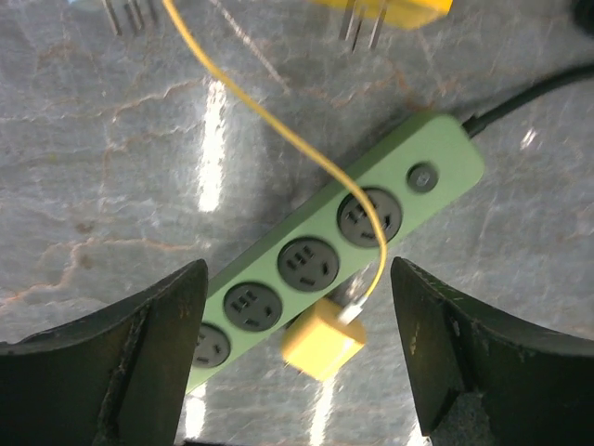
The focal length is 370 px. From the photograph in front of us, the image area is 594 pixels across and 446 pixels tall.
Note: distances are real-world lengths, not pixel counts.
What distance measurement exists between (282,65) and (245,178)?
6.9 cm

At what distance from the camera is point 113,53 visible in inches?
7.79

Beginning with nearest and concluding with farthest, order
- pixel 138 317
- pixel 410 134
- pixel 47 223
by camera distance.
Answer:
pixel 138 317 < pixel 410 134 < pixel 47 223

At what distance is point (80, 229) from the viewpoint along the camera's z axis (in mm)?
236

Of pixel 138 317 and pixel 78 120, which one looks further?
pixel 78 120

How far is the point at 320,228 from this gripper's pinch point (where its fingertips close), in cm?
6.0

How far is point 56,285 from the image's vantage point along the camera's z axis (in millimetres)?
252

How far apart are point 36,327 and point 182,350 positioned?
0.710ft

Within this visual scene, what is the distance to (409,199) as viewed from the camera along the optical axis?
20.0 cm

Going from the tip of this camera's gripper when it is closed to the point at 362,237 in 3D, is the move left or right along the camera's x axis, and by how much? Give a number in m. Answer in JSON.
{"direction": "right", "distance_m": 0.036}

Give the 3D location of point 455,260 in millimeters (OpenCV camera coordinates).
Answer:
(104, 25, 247)

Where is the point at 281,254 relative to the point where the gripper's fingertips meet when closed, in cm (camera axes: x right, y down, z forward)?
(-1.0, -0.2, 6.1)

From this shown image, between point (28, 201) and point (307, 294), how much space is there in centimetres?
18.7

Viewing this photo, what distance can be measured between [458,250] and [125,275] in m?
0.227

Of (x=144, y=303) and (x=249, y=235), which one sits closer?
(x=144, y=303)

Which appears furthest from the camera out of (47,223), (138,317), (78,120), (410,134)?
(47,223)

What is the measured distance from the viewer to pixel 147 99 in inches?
8.16

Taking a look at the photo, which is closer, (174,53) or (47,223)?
(174,53)

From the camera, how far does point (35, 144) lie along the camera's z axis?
0.708 feet

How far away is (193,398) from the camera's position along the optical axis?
291mm

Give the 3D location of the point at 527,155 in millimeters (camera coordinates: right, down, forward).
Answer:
(138, -42, 221)

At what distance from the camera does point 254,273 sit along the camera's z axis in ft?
0.712

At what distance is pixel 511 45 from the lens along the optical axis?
0.650 feet

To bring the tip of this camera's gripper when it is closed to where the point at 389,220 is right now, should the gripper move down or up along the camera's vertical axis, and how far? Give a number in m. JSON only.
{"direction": "up", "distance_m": 0.021}

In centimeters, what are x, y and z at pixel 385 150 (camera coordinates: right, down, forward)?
(4.5, -4.0, 19.8)

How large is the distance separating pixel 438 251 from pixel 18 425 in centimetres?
23.3

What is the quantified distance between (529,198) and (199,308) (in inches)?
8.35
